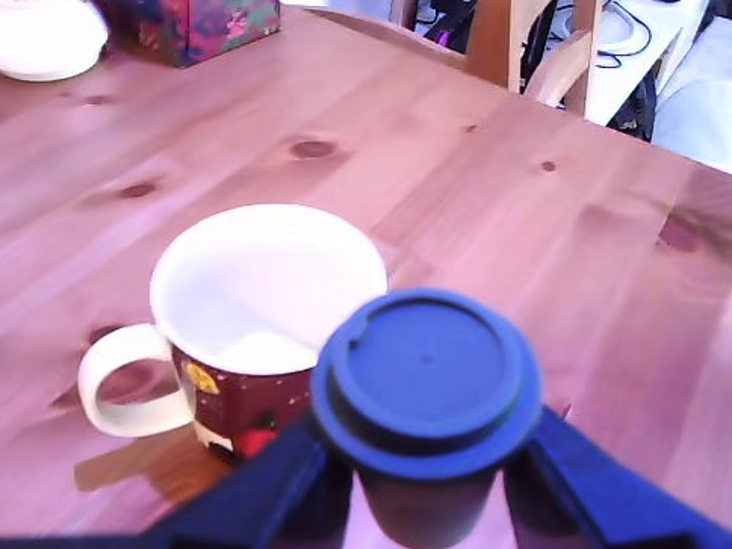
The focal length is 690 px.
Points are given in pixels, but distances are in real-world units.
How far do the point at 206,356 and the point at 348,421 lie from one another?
0.135 meters

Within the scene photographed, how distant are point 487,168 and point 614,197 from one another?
80 millimetres

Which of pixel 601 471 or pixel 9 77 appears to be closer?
pixel 601 471

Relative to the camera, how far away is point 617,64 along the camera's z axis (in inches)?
45.99

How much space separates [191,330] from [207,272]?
23 millimetres

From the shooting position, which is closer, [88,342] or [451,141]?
[88,342]

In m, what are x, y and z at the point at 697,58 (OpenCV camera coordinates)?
(0.916, -0.599, 1.856)

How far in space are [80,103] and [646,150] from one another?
375mm

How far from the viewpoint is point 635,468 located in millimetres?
293

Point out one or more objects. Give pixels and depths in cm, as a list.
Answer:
- dark blue coffee capsule (427, 389): 9.6 cm

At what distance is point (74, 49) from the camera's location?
45.3cm

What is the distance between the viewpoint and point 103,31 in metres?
0.468

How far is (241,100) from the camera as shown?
0.466 m

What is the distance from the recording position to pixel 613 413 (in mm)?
311

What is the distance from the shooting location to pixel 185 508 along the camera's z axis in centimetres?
9.0

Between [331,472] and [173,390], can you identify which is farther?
[173,390]

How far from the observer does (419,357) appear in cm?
10.0

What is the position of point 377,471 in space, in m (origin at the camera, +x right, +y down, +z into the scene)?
(0.002, 0.025, 0.090)
